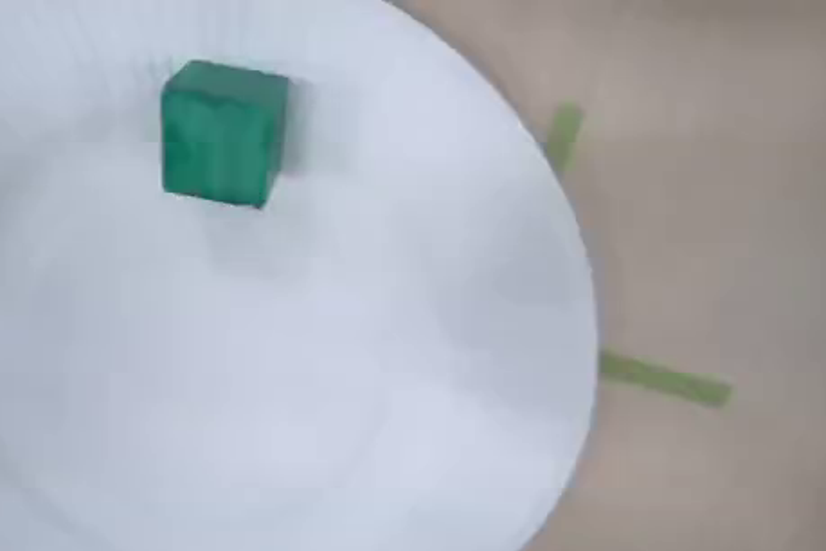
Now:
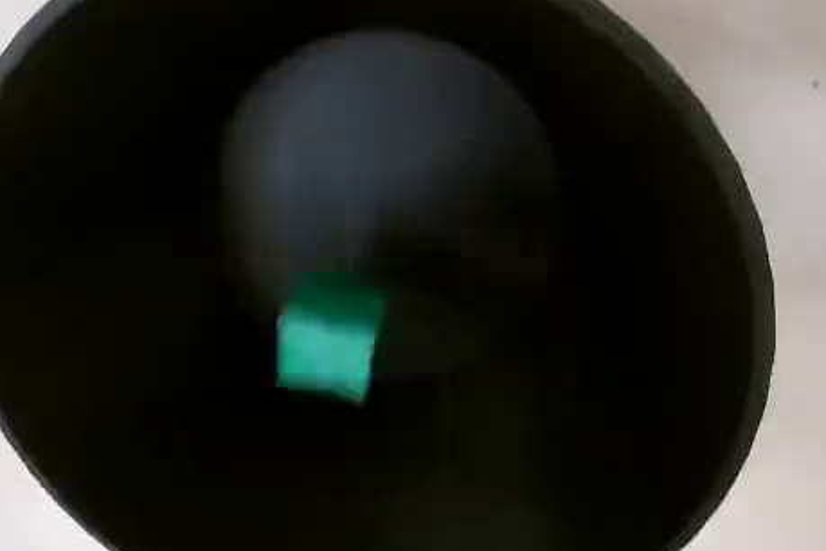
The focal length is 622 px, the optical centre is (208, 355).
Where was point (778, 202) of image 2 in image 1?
out of view
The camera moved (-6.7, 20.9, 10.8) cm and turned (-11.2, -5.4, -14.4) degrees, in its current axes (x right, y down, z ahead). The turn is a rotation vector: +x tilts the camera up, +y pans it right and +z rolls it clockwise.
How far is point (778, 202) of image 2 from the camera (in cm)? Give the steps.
Match in image 1: out of view, so can't triangulate
Depth by eye ~ 17.1 cm
